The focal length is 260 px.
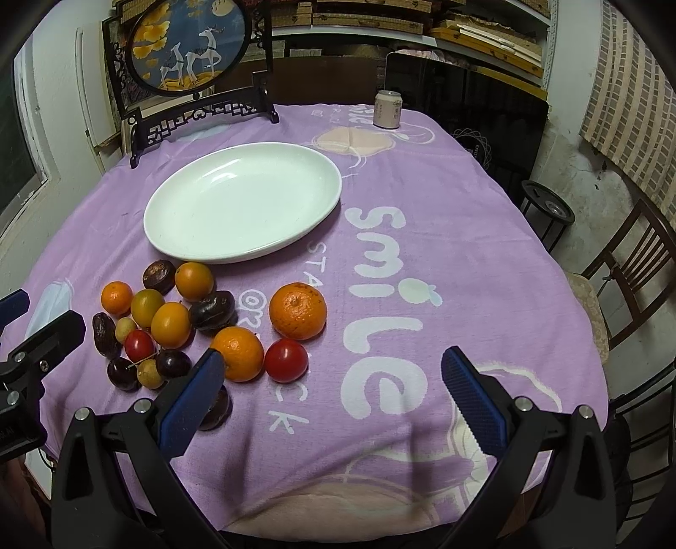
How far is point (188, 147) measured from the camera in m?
0.480

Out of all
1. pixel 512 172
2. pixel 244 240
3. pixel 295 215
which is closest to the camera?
pixel 244 240

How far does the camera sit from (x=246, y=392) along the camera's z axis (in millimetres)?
173

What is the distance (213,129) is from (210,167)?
319 mm

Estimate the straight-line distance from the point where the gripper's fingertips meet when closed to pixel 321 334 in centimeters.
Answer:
8.2

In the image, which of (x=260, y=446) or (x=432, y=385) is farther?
(x=432, y=385)

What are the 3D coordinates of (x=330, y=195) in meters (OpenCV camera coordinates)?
(-0.006, -0.093, 0.292)

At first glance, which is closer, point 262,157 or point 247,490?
point 247,490

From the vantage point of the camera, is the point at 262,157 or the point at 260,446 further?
the point at 262,157

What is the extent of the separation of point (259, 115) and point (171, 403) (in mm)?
735

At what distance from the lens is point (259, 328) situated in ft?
0.691

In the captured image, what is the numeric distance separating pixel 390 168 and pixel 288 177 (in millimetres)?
164

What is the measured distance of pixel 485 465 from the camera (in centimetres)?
12.7

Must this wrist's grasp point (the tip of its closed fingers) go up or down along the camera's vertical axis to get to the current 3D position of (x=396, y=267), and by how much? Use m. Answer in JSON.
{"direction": "up", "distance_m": 0.045}

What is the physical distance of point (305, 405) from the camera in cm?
16.9

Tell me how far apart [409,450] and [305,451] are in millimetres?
70

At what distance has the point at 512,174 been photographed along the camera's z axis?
1201 mm

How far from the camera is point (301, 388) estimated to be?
0.179 meters

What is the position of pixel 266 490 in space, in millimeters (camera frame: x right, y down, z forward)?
(-45, 141, 122)

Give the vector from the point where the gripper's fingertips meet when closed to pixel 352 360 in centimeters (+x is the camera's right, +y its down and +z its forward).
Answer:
(1.3, 3.0, 6.5)

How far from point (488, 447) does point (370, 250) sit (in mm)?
227

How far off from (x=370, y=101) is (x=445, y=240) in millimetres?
1139

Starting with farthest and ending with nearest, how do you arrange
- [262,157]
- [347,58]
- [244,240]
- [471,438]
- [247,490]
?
[347,58] > [262,157] > [244,240] > [471,438] > [247,490]

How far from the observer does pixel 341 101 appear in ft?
3.513

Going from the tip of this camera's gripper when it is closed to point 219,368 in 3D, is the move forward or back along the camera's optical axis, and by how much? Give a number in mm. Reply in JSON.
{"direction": "back", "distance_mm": 27}

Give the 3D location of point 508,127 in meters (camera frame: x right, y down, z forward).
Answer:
(0.957, -0.814, 1.017)

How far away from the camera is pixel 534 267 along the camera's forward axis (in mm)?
252
